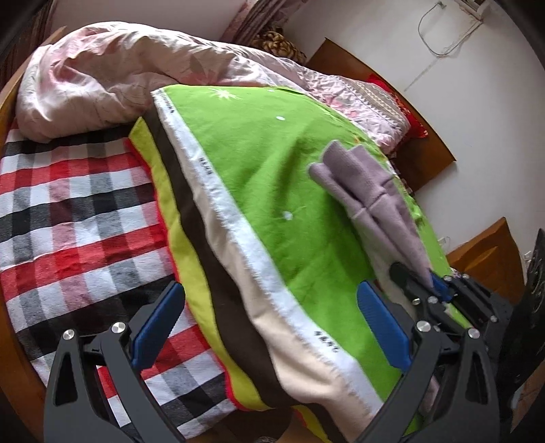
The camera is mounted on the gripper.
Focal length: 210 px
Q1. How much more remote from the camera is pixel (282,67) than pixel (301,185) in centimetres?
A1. 67.5 centimetres

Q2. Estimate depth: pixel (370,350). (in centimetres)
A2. 14.3 centimetres

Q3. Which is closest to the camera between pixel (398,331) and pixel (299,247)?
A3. Pixel (398,331)

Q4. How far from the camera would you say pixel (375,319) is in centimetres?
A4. 8.7 centimetres

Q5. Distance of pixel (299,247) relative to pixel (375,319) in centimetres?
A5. 9.9 centimetres

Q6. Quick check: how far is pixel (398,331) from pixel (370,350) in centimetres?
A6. 10.7 centimetres

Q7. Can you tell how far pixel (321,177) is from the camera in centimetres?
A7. 16.9 centimetres

